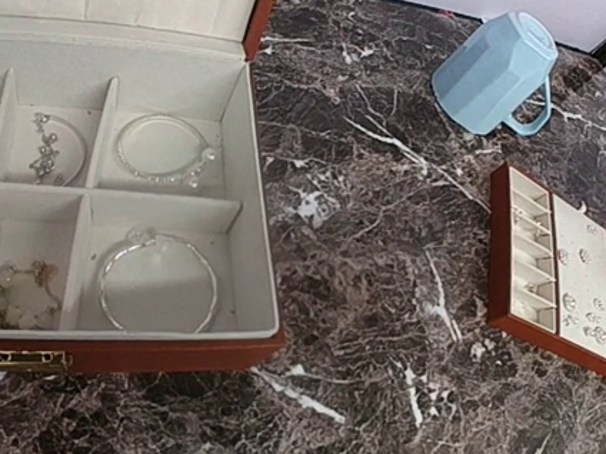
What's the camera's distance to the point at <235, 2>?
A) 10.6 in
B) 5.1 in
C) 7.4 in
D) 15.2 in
A)

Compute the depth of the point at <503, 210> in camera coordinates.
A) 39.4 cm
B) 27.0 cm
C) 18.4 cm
A)

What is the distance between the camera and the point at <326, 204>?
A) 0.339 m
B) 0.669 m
A)

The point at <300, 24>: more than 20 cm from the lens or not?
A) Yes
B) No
A)

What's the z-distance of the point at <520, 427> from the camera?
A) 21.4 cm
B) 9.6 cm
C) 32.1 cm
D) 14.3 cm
C)

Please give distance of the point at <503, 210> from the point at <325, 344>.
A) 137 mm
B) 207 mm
B)

